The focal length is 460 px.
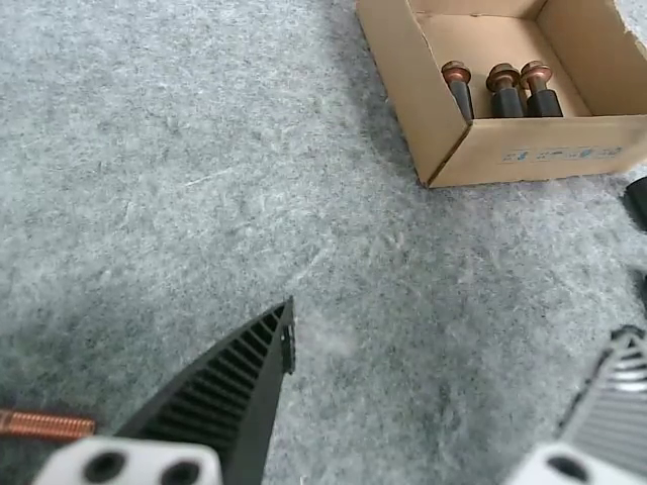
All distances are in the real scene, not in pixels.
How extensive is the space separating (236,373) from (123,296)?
0.116 m

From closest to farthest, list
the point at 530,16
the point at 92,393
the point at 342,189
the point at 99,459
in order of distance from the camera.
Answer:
the point at 99,459 → the point at 92,393 → the point at 342,189 → the point at 530,16

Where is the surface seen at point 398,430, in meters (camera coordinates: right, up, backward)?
(0.031, -0.079, -0.191)

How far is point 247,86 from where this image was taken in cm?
26.3

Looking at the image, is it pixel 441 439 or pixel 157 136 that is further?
pixel 157 136

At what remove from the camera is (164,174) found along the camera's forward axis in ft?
0.737

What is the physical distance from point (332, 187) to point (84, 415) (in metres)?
0.151

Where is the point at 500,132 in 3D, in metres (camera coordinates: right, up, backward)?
(0.084, 0.052, -0.219)

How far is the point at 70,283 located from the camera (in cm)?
19.1

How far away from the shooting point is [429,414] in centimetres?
19.7

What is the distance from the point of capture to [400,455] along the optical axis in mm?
187

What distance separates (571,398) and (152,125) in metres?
0.245

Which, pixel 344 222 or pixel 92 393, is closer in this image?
pixel 92 393

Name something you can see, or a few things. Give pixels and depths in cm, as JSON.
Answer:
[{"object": "copper bolt", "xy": [40, 425], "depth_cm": 15.9}]

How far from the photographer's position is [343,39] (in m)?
0.300

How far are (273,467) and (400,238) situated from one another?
12.2 cm

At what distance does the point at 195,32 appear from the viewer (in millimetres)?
274

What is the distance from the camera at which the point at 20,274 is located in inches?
7.40
